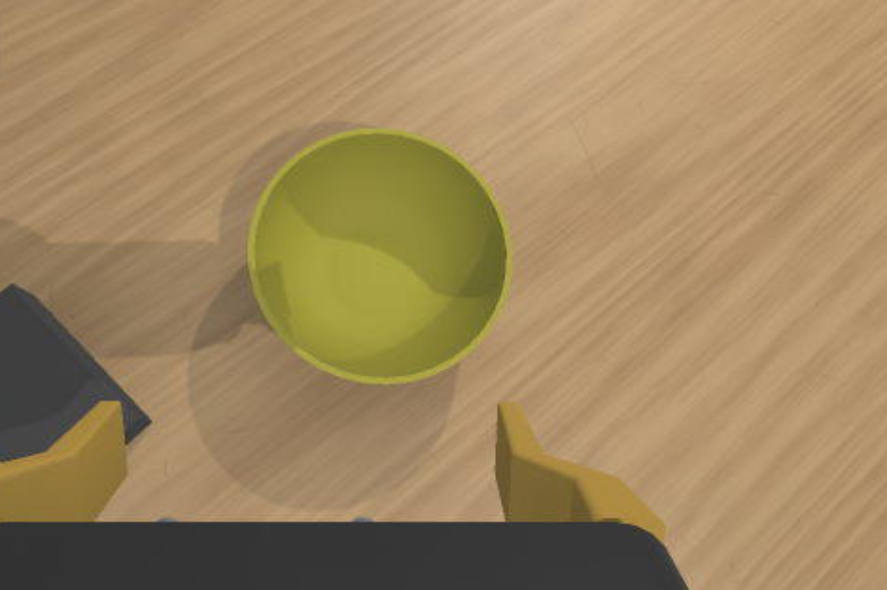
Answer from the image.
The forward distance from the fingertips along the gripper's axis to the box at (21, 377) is 0.13 m.
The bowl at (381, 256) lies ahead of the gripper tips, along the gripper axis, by 0.20 m.
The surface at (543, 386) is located 0.22 m from the end effector's fingertips.
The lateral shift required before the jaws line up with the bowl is 0.01 m right.
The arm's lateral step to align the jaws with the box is 0.15 m left.
